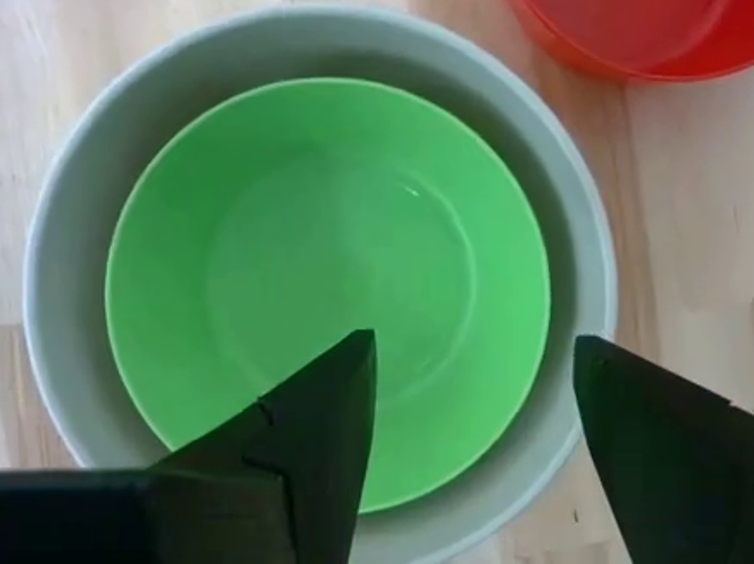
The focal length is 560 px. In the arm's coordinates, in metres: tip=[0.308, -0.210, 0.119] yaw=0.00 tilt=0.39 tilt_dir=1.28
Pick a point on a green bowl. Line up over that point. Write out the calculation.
Green bowl: pixel (326, 218)
Where the gripper would land: (426, 320)
Offset right in the image ≈ -0.035 m
Offset up in the image ≈ 0.036 m
Image right, in the arm's axes = (cos(yaw), sin(yaw)) = (cos(0.00), sin(0.00)) = (1.000, 0.000)
Image up, in the arm's axes = (-sin(yaw), cos(yaw)) = (0.000, 1.000)
Move = offset right × image right + offset up × image up = -0.035 × (1.000, 0.000) + 0.036 × (0.000, 1.000) = (-0.035, 0.036) m
Target = tip + move = (0.308, -0.210) + (-0.035, 0.036) = (0.273, -0.174) m
Distance to move = √((-0.035)² + 0.036²) = 0.050 m
Lined up before moving (within 0.02 m)? 0.050 ≥ 0.02, so no
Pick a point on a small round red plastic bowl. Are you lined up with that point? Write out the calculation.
Small round red plastic bowl: pixel (640, 11)
Where the gripper would land: (426, 320)
Offset right in the image ≈ 0.084 m
Offset up in the image ≈ 0.117 m
Image right, in the arm's axes = (cos(yaw), sin(yaw)) = (cos(0.00), sin(0.00)) = (1.000, 0.000)
Image up, in the arm's axes = (-sin(yaw), cos(yaw)) = (0.000, 1.000)
Move = offset right × image right + offset up × image up = 0.084 × (1.000, 0.000) + 0.117 × (0.000, 1.000) = (0.084, 0.117) m
Target = tip + move = (0.308, -0.210) + (0.084, 0.117) = (0.392, -0.093) m
Distance to move = √(0.084² + 0.117²) = 0.144 m
Lined up (within 0.02 m)? 0.144 ≥ 0.02, so no
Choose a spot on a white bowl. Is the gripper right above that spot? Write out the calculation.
White bowl: pixel (280, 43)
Where the gripper would land: (426, 320)
Offset right in the image ≈ -0.044 m
Offset up in the image ≈ 0.075 m
Image right, in the arm's axes = (cos(yaw), sin(yaw)) = (cos(0.00), sin(0.00)) = (1.000, 0.000)
Image up, in the arm's axes = (-sin(yaw), cos(yaw)) = (0.000, 1.000)
Move = offset right × image right + offset up × image up = -0.044 × (1.000, 0.000) + 0.075 × (0.000, 1.000) = (-0.044, 0.075) m
Target = tip + move = (0.308, -0.210) + (-0.044, 0.075) = (0.264, -0.135) m
Distance to move = √((-0.044)² + 0.075²) = 0.087 m
Lined up (within 0.02 m)? 0.087 ≥ 0.02, so no
